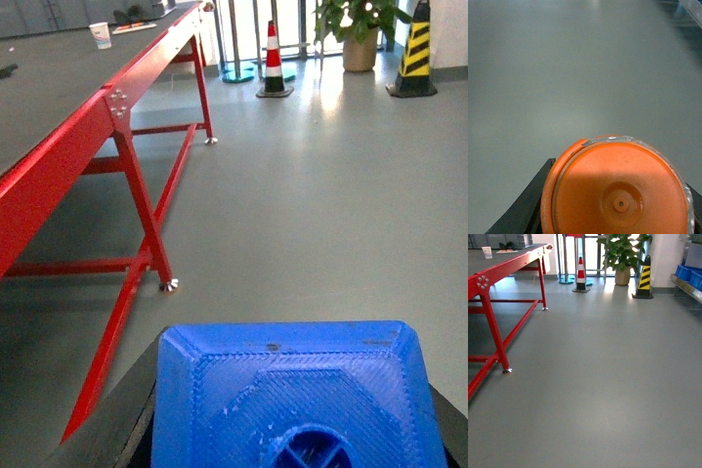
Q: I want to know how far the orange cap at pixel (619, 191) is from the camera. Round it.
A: approx. 6cm
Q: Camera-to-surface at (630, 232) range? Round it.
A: approx. 6cm
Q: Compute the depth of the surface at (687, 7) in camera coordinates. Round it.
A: approx. 175cm
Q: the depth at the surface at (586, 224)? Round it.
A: approx. 6cm
